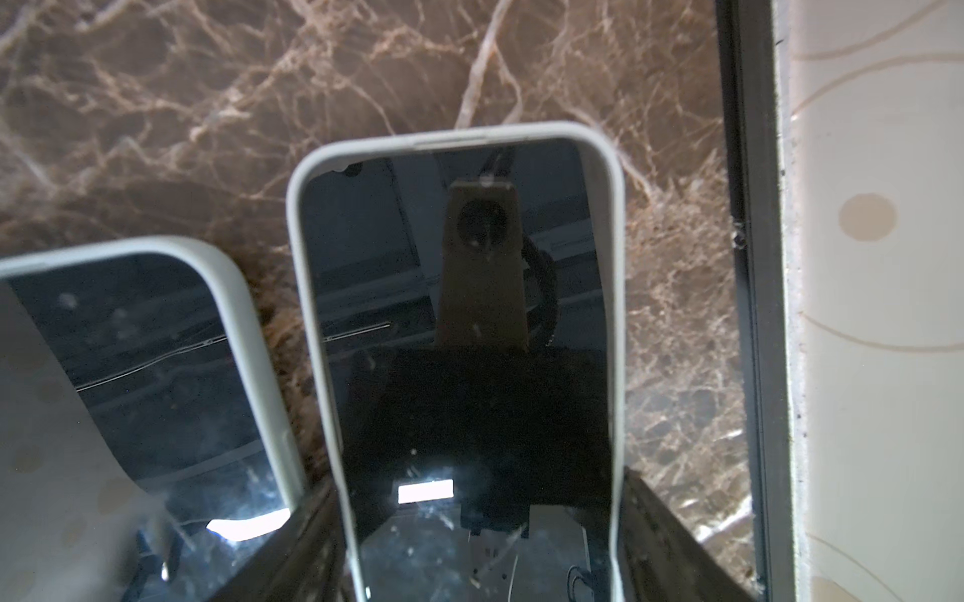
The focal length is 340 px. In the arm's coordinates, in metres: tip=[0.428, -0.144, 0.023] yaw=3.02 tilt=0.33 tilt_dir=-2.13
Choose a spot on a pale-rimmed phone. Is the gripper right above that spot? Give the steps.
Pale-rimmed phone: at (458, 312)
Spot straight below the gripper: (478, 491)
Offset right in the image ≈ -0.005 m
Offset up in the image ≈ 0.047 m
Image right, in the arm's axes = (cos(yaw), sin(yaw)) = (cos(3.02), sin(3.02)) = (-0.993, 0.121)
Image up, in the arm's axes = (-sin(yaw), cos(yaw)) = (-0.121, -0.993)
Move = offset right × image right + offset up × image up = -0.005 × (-0.993, 0.121) + 0.047 × (-0.121, -0.993) = (-0.001, -0.047) m
New position = tip + move = (0.428, -0.144) + (-0.001, -0.047) = (0.427, -0.191) m
Length of the move = √((-0.001)² + (-0.047)²) = 0.047 m
Lined up (within 0.02 m)? 0.047 ≥ 0.02, so no
